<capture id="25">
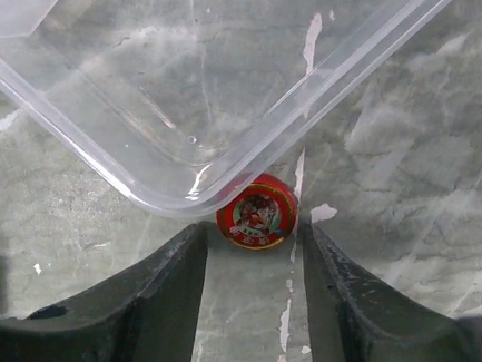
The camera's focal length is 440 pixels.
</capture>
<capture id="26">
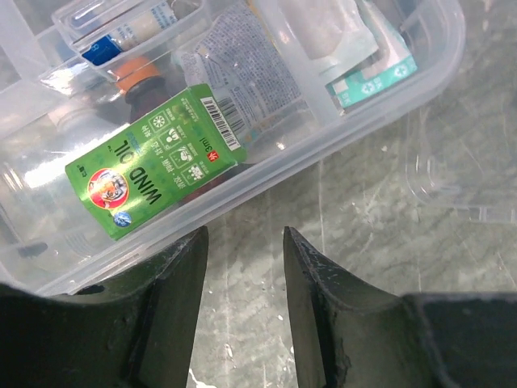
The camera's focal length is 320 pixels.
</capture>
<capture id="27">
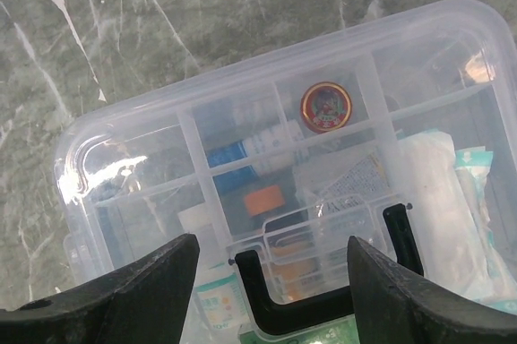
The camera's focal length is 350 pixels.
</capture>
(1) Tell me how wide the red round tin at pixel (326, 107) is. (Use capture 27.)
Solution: Roughly 2.4 centimetres.
